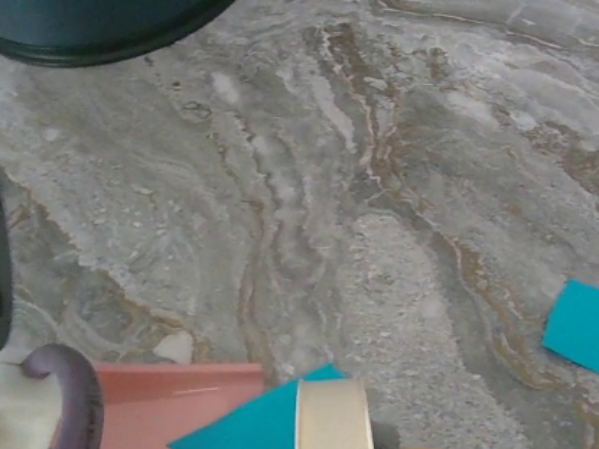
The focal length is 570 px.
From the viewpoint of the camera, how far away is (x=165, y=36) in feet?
1.319

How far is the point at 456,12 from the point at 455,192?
0.153m

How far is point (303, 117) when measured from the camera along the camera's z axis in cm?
35.3

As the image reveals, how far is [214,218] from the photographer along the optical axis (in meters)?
0.320

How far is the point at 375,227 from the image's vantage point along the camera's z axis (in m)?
0.303

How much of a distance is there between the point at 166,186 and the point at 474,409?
0.209 m

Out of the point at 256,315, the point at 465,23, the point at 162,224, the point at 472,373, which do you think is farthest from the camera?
the point at 465,23

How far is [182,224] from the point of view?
0.320 m

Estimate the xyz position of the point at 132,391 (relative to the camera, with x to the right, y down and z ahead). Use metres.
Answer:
(-0.079, 0.080, 0.267)

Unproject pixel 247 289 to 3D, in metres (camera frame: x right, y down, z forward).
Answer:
(-0.027, 0.034, 0.293)

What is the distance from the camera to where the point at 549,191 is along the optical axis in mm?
301

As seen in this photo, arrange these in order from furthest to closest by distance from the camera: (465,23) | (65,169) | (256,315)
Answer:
(465,23) → (65,169) → (256,315)

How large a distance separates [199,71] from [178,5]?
4.9 centimetres

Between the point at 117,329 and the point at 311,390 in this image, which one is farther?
the point at 117,329

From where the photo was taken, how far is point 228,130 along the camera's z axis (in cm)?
35.5

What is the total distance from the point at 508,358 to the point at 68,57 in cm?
34.2

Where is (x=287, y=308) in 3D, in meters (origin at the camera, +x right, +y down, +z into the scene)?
(-0.006, 0.042, 0.283)

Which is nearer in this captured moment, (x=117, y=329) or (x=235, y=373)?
(x=235, y=373)

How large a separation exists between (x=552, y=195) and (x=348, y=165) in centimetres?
11.4

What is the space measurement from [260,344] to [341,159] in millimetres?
120

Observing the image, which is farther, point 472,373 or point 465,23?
point 465,23

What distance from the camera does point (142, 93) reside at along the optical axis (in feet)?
1.256

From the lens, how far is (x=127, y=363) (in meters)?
0.277
